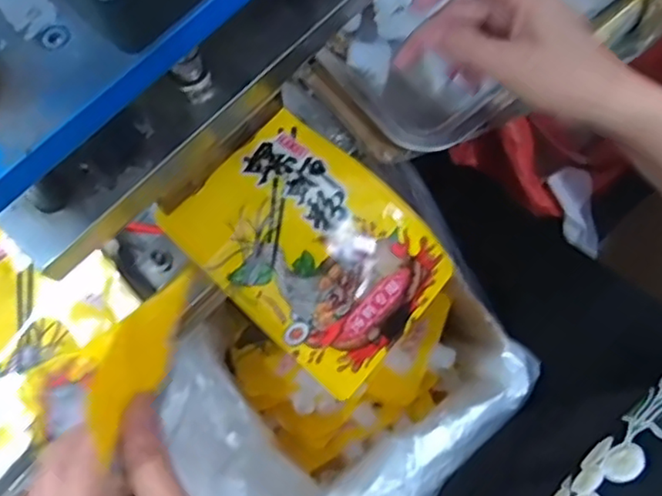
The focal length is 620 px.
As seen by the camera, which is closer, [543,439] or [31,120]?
[31,120]

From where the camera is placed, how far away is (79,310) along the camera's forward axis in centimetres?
38.3

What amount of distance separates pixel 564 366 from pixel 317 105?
0.30m

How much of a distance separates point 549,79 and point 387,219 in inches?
4.81

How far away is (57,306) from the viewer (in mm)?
384

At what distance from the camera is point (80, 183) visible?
0.29 metres

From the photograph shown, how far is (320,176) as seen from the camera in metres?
0.39

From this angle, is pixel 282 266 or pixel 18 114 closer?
pixel 18 114

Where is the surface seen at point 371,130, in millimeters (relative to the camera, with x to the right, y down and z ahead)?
(29, -86, 454)

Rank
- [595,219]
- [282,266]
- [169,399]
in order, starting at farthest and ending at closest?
[595,219] > [169,399] > [282,266]

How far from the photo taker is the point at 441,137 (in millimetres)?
439

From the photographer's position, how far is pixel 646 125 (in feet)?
1.18

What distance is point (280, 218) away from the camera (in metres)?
0.38

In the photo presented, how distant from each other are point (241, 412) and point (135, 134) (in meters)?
0.30

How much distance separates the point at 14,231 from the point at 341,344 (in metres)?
0.20

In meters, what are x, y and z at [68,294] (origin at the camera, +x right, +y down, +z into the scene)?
(-0.168, 0.030, 0.386)

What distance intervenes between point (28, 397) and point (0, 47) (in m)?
0.22

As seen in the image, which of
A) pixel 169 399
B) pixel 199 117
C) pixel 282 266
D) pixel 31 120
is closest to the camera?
pixel 31 120

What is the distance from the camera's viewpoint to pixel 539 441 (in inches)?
16.11

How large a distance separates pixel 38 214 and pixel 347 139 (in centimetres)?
24.6

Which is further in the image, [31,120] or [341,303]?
[341,303]

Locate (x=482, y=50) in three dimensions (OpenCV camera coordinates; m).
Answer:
(0.087, -0.114, 0.362)

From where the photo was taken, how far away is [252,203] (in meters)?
0.38
